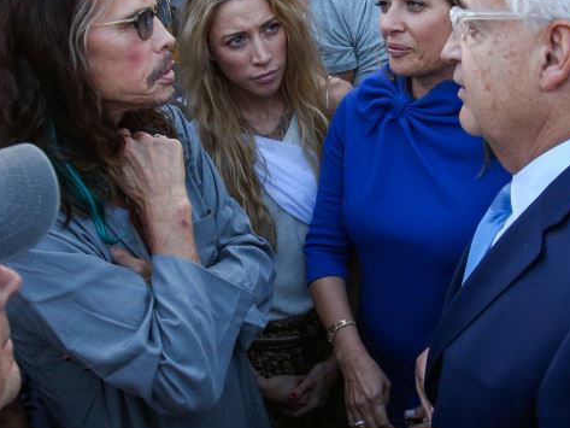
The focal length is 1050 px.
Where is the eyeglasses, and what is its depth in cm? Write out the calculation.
Position in the image: (471, 15)
Opposite edges: (450, 21), (546, 18)
Size in pixels = √((546 − 450)² + (21 − 18)²) = 96 px
Actual size ≈ 10.5 cm
Distance from the camera = focal length × actual size / size in pixels = 1050 × 10.5 / 96 = 114.8 cm
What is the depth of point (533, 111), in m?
1.08
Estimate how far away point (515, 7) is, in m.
1.06
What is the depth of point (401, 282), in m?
1.38
